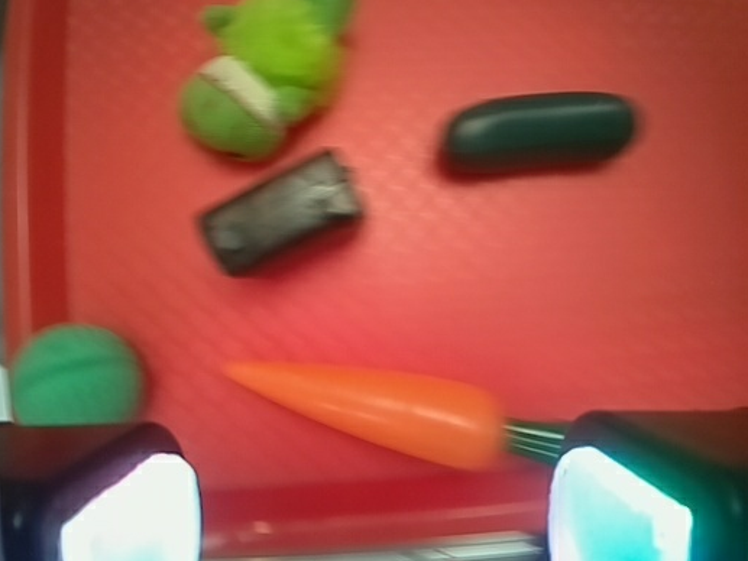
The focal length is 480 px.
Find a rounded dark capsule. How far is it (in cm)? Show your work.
Location: (538, 132)
Edge pixels: (442, 140), (638, 123)
Apparent size = sqrt((638 - 442)^2 + (140 - 123)^2) = 197 px
Actual size ≈ 7.2 cm
Depth = focal length * actual size / apparent size = 480 * 7.2 / 197 = 17.5 cm
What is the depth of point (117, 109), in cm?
18.9
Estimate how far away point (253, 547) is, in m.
0.17
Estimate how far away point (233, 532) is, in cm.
16.6
